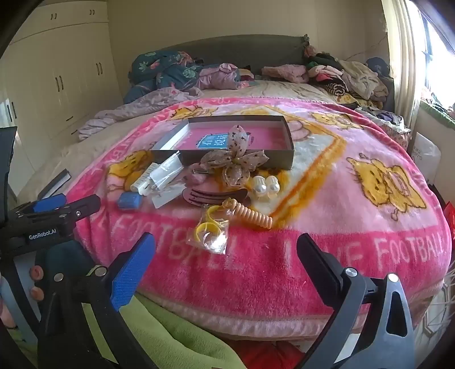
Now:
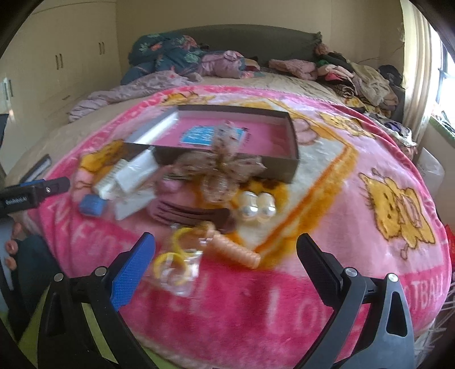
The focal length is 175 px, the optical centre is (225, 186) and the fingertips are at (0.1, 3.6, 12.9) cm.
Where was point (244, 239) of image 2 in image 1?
[259, 210]
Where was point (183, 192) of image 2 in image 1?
[208, 182]
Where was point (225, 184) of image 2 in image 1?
[240, 173]
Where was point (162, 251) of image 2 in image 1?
[199, 222]
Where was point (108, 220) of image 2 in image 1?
[145, 212]
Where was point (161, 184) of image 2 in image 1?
[191, 177]
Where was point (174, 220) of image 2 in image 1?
[204, 202]
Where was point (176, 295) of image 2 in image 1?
[214, 254]
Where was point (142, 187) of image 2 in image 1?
[172, 182]
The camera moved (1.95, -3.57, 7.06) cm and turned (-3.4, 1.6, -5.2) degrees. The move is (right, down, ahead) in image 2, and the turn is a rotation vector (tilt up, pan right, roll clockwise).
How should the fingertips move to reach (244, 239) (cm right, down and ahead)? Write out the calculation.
Match in image 1: (259, 210)
Lens distortion: small
Without the rotation = (259, 210) rotated by (3.4, -1.6, 5.2) degrees = (252, 202)
Shift in y = 202 - 239 = -37 px
Pixels from centre = 202 - 186 = 16 px
Depth = (focal length * move down - pixels from centre * move ahead) / shift = (175 * (-3.57) - 16 * 7.06) / (-37) = (-624.75 - 112.96) / (-37) = -737.71 / (-37) = 19.9 cm
Right of the camera ~ 2.2 cm
Down from the camera ~ 6.3 cm
From the fingertips = (right, down, depth) - fingertips = (2.2, 6.3, 19.9) - (0.1, 3.6, 12.9) = (2.1, 2.7, 7.0) cm
Is that point where the fingertips would close? no
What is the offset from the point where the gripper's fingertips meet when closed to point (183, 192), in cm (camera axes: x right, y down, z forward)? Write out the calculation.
Match in image 1: (208, 182)
Lens distortion: small
Without the rotation = (208, 182) rotated by (3.4, -1.6, 5.2) degrees = (204, 170)
Shift in y = 170 - 192 = -22 px
Pixels from centre = 170 - 186 = -16 px
Depth = (focal length * move down - pixels from centre * move ahead) / shift = (175 * (-3.57) - (-16) * 7.06) / (-22) = (-624.75 - (-112.96)) / (-22) = -511.79 / (-22) = 23.3 cm
Right of the camera = (x - centre x) * depth / focal length = (183 - 225) * 23.3 / 175 = -5.6 cm
Down from the camera = (y - centre y) * depth / focal length = (192 - 186) * 23.3 / 175 = 0.8 cm
From the fingertips = (right, down, depth) - fingertips = (-5.6, 0.8, 23.3) - (0.1, 3.6, 12.9) = (-5.7, -2.8, 10.4) cm
Is that point where the fingertips would close? no
